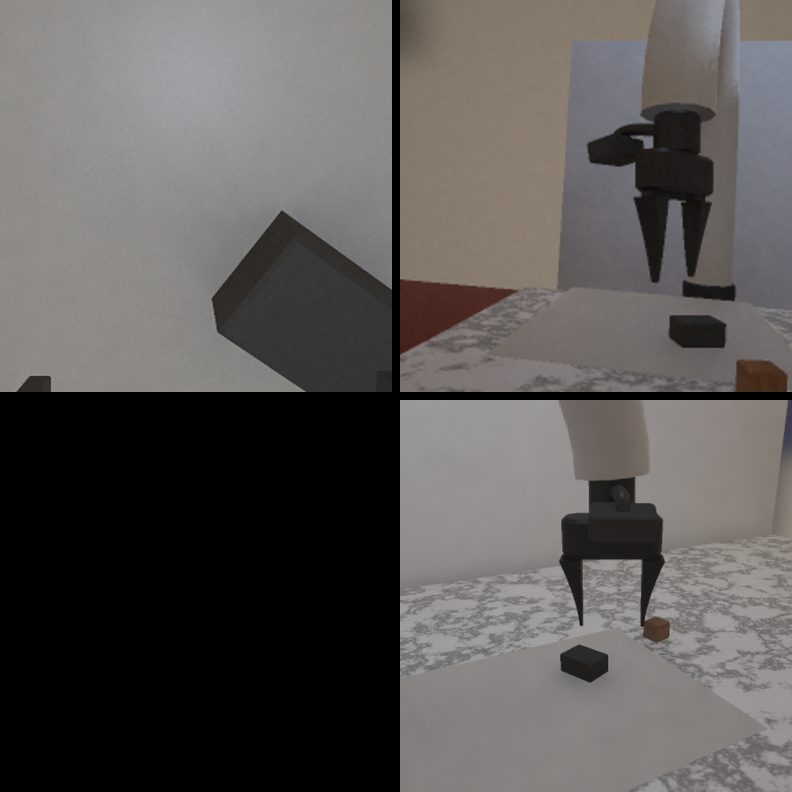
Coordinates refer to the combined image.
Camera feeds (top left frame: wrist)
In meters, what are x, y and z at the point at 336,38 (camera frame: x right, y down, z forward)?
(0.041, -0.046, 0.187)

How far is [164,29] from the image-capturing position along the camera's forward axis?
0.184 m

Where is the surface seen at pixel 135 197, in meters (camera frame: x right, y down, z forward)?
(-0.019, 0.000, 0.196)

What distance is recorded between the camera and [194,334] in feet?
0.687

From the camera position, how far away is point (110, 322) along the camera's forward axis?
20.7 centimetres

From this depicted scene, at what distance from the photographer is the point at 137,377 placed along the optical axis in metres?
0.212

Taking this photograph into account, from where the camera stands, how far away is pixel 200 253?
0.202 metres

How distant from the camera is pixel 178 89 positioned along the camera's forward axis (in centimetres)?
18.8

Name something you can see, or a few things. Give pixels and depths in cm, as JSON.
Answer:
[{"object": "block", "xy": [315, 316], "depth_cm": 18.1}]

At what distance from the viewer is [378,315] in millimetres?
182

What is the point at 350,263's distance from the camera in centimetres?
19.6
